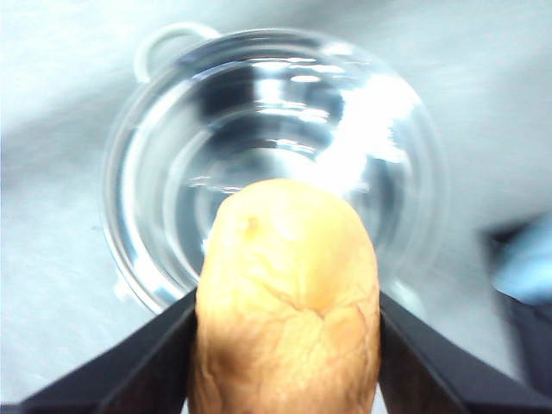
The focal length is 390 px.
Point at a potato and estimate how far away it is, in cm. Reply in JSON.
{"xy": [288, 305], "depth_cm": 8.6}
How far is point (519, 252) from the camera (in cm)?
37.6
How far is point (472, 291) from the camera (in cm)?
40.8
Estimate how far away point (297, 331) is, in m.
0.085
